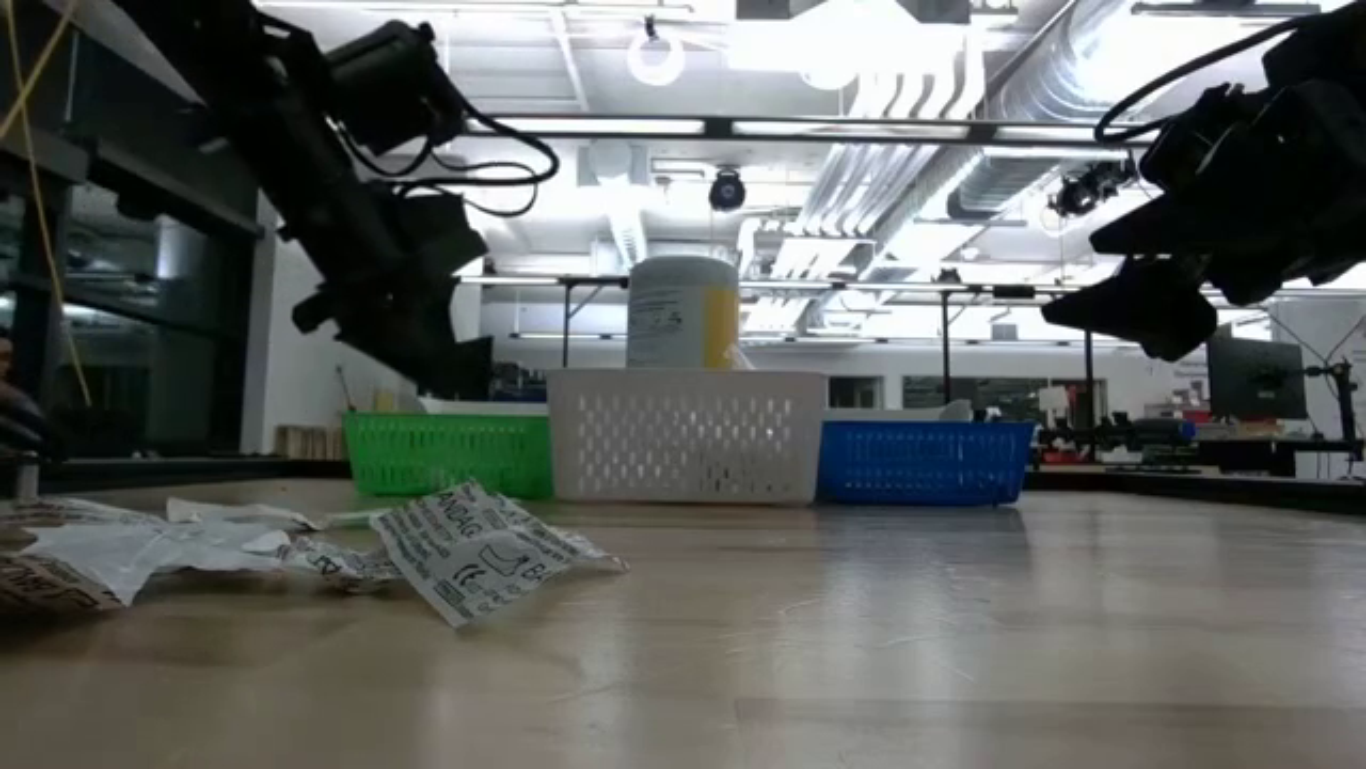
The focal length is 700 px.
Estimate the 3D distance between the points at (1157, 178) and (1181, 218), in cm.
10.6
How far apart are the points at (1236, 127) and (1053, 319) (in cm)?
12.7
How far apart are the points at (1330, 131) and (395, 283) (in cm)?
46.2
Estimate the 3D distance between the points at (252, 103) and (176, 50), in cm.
4.7
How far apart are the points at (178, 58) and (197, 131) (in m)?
0.04
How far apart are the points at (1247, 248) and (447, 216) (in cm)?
46.9
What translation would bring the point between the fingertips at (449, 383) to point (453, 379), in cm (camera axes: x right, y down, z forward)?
0.9, -0.3, -1.8
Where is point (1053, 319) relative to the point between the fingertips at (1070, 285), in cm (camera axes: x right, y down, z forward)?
0.7, 1.6, 3.0
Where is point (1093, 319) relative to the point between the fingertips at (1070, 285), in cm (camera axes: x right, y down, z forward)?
2.9, 1.6, 2.8
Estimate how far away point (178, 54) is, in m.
0.40
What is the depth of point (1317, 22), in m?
0.38
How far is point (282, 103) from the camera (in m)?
0.42
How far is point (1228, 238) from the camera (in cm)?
32.8
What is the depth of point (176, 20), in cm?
39.8
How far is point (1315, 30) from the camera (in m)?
0.38
